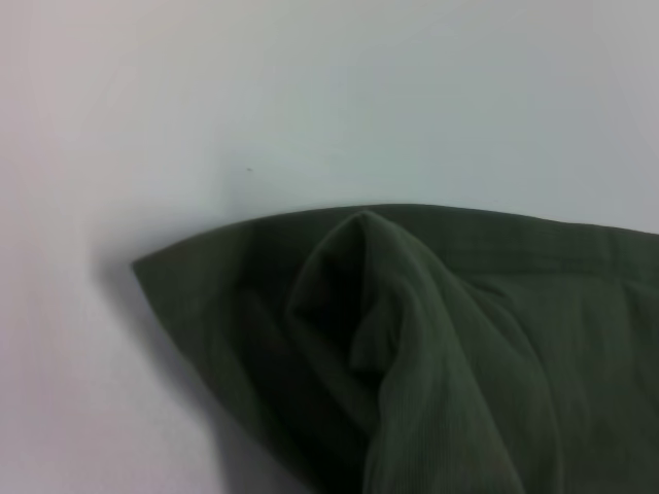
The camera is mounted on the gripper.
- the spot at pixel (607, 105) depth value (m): 0.371
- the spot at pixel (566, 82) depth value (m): 0.354
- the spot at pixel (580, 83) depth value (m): 0.361
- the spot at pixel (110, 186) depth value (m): 0.193
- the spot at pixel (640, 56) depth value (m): 0.410
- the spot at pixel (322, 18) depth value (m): 0.264
